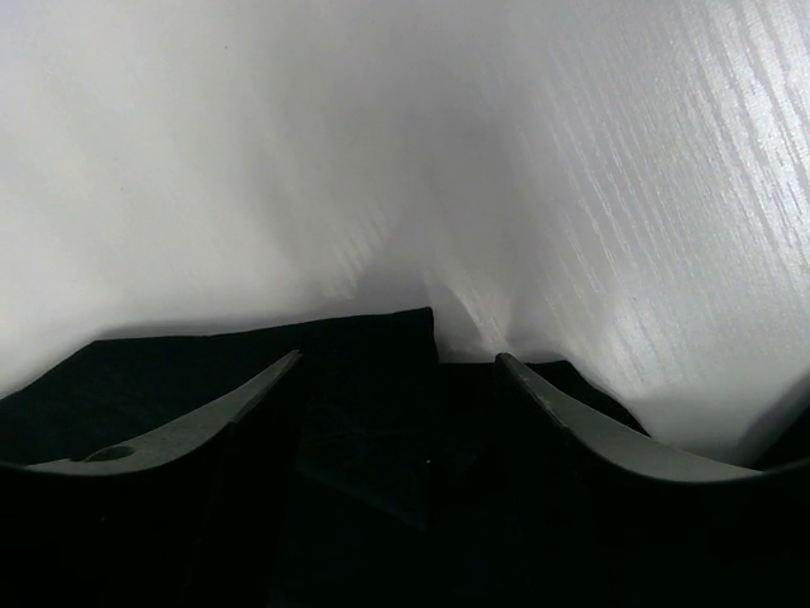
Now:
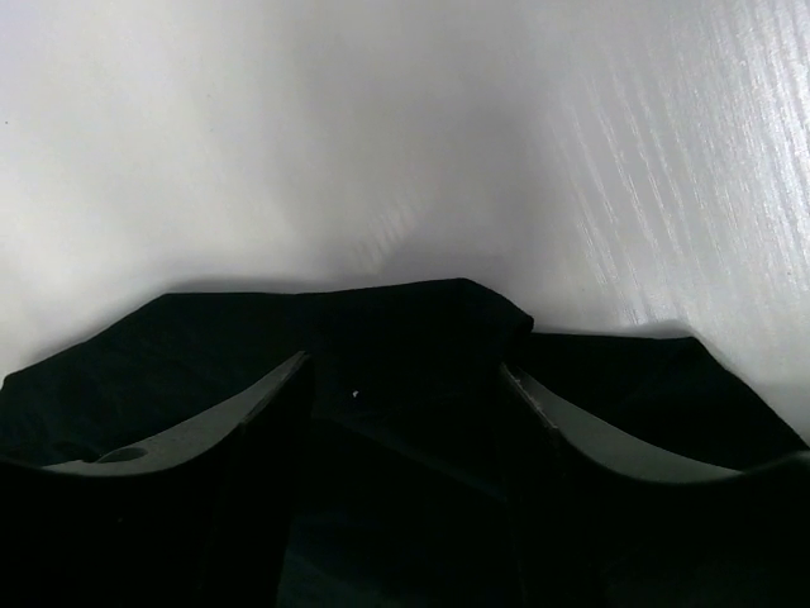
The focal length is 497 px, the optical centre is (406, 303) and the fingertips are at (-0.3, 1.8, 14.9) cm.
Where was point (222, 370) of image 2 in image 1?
[149, 412]
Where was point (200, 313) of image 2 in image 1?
[127, 358]
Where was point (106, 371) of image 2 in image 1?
[42, 419]
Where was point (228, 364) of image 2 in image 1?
[155, 405]
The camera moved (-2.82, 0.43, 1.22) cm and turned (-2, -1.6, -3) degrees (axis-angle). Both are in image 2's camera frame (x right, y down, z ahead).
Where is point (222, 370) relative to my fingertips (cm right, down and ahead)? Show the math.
Match in image 1: (149, 412)
Lens distortion: small
With the camera's turn undone = (149, 412) rotated by (2, 1.6, 3) degrees = (163, 380)
Parallax in x = 163 - 222 = -59 px
Pixels from centre = 163 - 406 = -243 px
Depth = (focal length * move right - pixels from centre * move ahead) / parallax = (497 * (-2.82) - (-243) * 1.22) / (-59) = (-1401.54 - (-296.46)) / (-59) = -1105.08 / (-59) = 18.7 cm
Right of the camera = (x - centre x) * depth / focal length = (222 - 406) * 18.7 / 497 = -6.9 cm
Down from the camera = (y - centre y) * depth / focal length = (370 - 303) * 18.7 / 497 = 2.5 cm
From the fingertips = (right, down, depth) - fingertips = (-6.9, 2.5, 18.7) - (-0.3, 1.8, 14.9) = (-6.6, 0.7, 3.8) cm
Would closing now pinch that exact spot? no
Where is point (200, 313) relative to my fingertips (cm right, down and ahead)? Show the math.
Match in image 1: (127, 358)
Lens distortion: small
With the camera's turn undone = (127, 358) rotated by (2, 1.6, 3) degrees = (144, 326)
Parallax in x = 144 - 200 = -56 px
Pixels from centre = 144 - 406 = -262 px
Depth = (focal length * move right - pixels from centre * move ahead) / parallax = (497 * (-2.82) - (-262) * 1.22) / (-56) = (-1401.54 - (-319.64)) / (-56) = -1081.9 / (-56) = 19.3 cm
Right of the camera = (x - centre x) * depth / focal length = (200 - 406) * 19.3 / 497 = -8.0 cm
Down from the camera = (y - centre y) * depth / focal length = (313 - 303) * 19.3 / 497 = 0.4 cm
From the fingertips = (right, down, depth) - fingertips = (-8.0, 0.4, 19.3) - (-0.3, 1.8, 14.9) = (-7.7, -1.4, 4.4) cm
Would closing now pinch that exact spot? no
